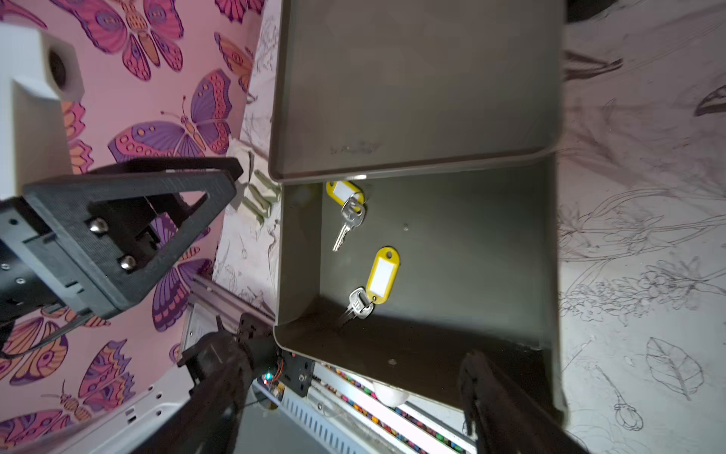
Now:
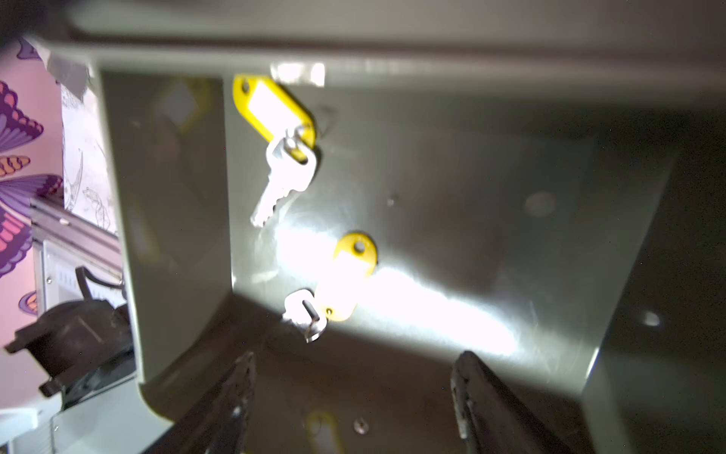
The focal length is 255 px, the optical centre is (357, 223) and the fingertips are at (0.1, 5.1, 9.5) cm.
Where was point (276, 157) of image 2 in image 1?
[345, 212]
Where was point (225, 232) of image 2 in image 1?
[318, 261]
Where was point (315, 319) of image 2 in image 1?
[366, 305]
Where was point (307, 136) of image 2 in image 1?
[360, 199]
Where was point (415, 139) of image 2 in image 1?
[415, 193]
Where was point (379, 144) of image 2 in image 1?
[396, 198]
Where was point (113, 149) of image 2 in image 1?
[283, 216]
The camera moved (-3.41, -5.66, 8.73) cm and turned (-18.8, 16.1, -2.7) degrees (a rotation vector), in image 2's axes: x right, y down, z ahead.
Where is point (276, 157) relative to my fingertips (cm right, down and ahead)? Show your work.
Match in image 1: (345, 212)
Lens distortion: small
Without the rotation = (345, 212) rotated by (18.8, -16.1, 2.7) degrees = (269, 117)
Shift in y = 117 − 157 = -40 px
Pixels from centre = 117 − 223 = -106 px
Depth = (focal length × move down − pixels from centre × move ahead) ÷ shift = (255 × (-5.66) − (-106) × 8.73) ÷ (-40) = (-1443.3 − (-925.38)) ÷ (-40) = -517.92 ÷ (-40) = 12.9 cm
Right of the camera ≈ -4.1 cm
Down from the camera ≈ -3.1 cm
From the fingertips = (right, down, depth) − fingertips = (-4.1, -3.1, 12.9) − (0.1, 5.1, 9.5) = (-4.2, -8.2, 3.4) cm
Between the fingers? no
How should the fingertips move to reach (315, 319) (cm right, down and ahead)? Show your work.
Match in image 1: (366, 305)
Lens distortion: small
Without the rotation = (366, 305) rotated by (18.8, -16.1, 2.7) degrees = (292, 218)
Shift in y = 218 − 319 = -101 px
Pixels from centre = 218 − 223 = -5 px
Depth = (focal length × move down − pixels from centre × move ahead) ÷ shift = (255 × (-5.66) − (-5) × 8.73) ÷ (-101) = (-1443.3 − (-43.65)) ÷ (-101) = -1399.65 ÷ (-101) = 13.9 cm
Right of the camera ≈ -2.2 cm
Down from the camera ≈ 4.9 cm
From the fingertips = (right, down, depth) − fingertips = (-2.2, 4.9, 13.9) − (0.1, 5.1, 9.5) = (-2.3, -0.2, 4.4) cm
Between the fingers? no
